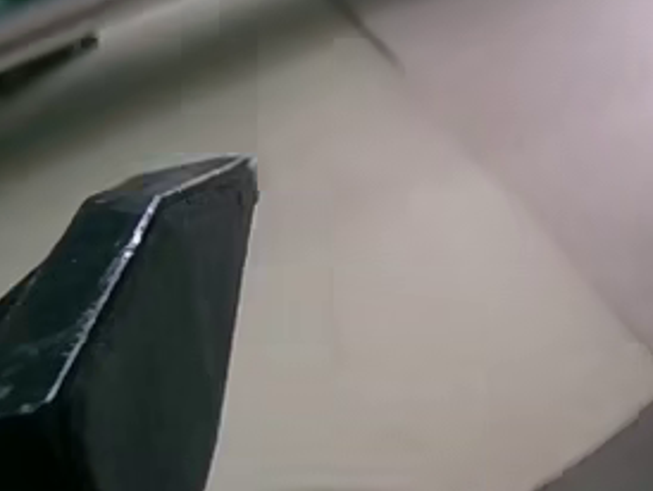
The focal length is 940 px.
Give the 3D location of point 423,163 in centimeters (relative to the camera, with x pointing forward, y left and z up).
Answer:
(36.0, -3.7, 3.1)

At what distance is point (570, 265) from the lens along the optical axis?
0.30 meters

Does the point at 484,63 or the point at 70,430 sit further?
the point at 484,63

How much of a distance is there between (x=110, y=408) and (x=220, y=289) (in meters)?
0.03

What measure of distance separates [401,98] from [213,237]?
0.31 m

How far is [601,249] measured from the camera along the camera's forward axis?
30.6 centimetres

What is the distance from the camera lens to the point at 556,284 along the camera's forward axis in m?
0.30

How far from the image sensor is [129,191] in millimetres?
84

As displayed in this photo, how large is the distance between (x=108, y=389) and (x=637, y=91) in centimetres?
32.9

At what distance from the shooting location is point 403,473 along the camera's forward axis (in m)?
0.26

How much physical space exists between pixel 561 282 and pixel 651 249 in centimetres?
3.3

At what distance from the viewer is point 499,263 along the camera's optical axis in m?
0.31

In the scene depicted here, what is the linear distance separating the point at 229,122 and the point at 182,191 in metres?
0.33

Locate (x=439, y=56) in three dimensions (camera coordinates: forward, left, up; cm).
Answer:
(41.1, -5.0, 8.4)

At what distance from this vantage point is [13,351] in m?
0.07

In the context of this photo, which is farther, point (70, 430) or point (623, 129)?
point (623, 129)

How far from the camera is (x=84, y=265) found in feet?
0.24

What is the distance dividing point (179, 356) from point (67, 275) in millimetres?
12

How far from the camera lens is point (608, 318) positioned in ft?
0.93

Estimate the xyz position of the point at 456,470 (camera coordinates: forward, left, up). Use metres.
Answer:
(0.258, -0.036, -0.060)
